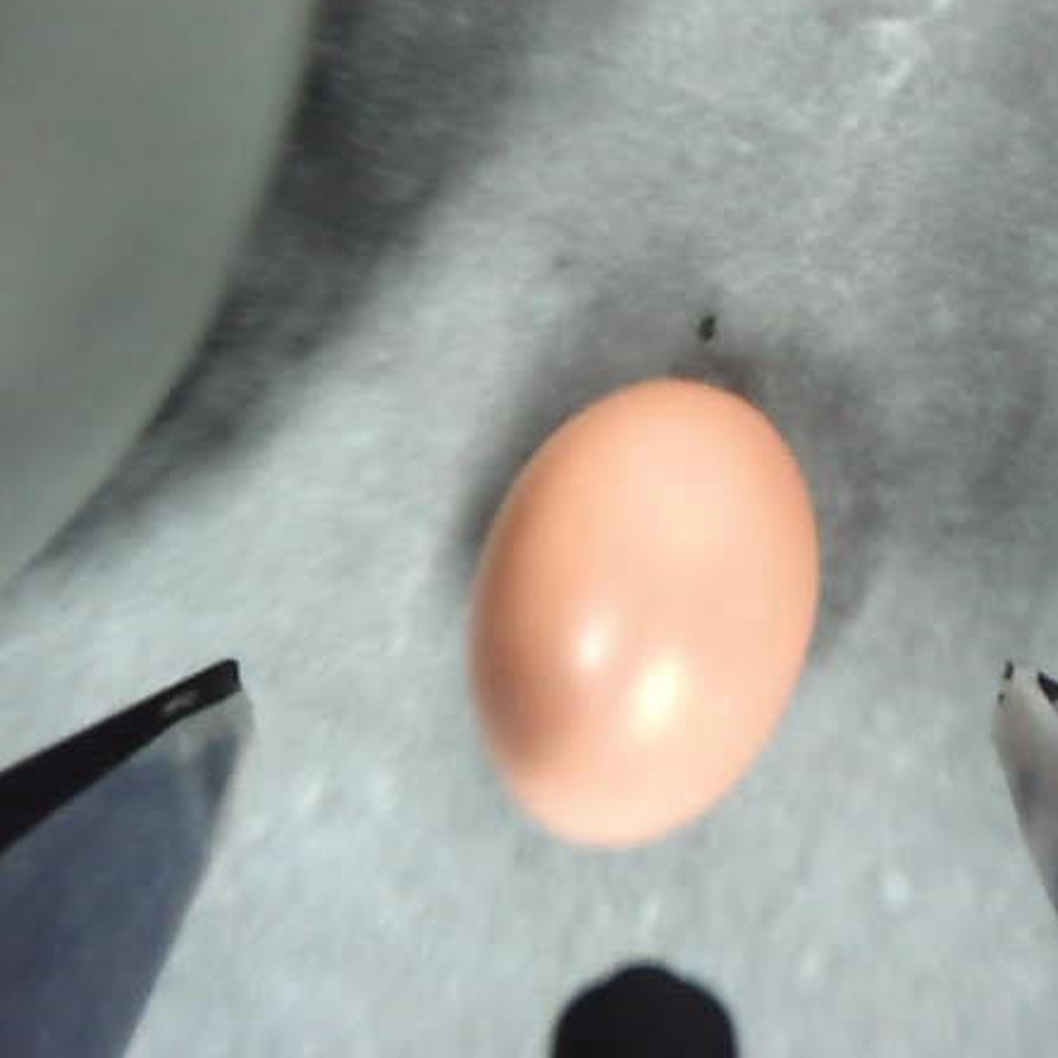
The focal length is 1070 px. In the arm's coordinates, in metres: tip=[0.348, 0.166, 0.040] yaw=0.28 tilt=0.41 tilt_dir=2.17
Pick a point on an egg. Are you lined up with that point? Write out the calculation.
Egg: at (648, 612)
Going straight down, the gripper lands at: (627, 689)
Offset right in the picture ≈ 0.003 m
Offset up in the picture ≈ 0.011 m
Picture right, in the arm's axes = (cos(yaw), sin(yaw)) = (cos(0.28), sin(0.28)) = (0.961, 0.276)
Picture up, in the arm's axes = (-sin(yaw), cos(yaw)) = (-0.276, 0.961)
Move = offset right * picture right + offset up * picture up = 0.003 * (0.961, 0.276) + 0.011 * (-0.276, 0.961) = (0.000, 0.011) m
Target = tip + move = (0.348, 0.166) + (0.000, 0.011) = (0.348, 0.177) m
Length of the move = sqrt(0.000^2 + 0.011^2) = 0.011 m
Lined up (within 0.02 m)? 0.011 < 0.02, so yes
